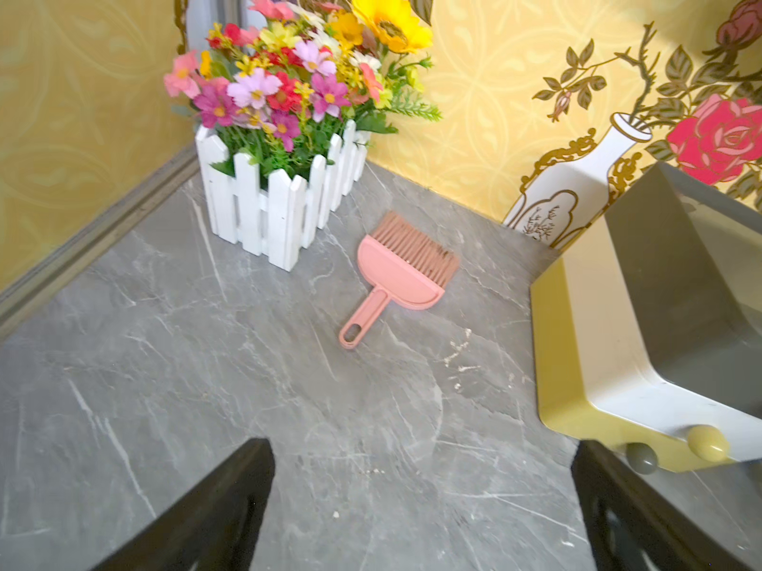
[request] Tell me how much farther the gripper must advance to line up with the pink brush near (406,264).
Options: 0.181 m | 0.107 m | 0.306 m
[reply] 0.306 m
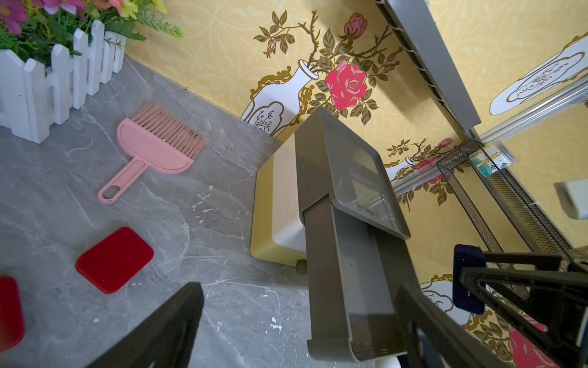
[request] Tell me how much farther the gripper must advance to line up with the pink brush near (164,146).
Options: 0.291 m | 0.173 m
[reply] 0.291 m
